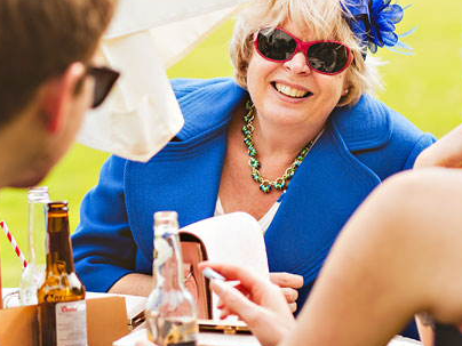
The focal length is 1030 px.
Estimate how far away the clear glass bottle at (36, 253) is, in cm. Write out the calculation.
Edges: (40, 186), (30, 305)
Actual span ≈ 29.1 cm
Span in the image = √((40 − 30)² + (305 − 186)²) = 119 px
Depth = focal length × actual span ÷ span in the image = 1030 × 29.1 ÷ 119 = 251.9 cm
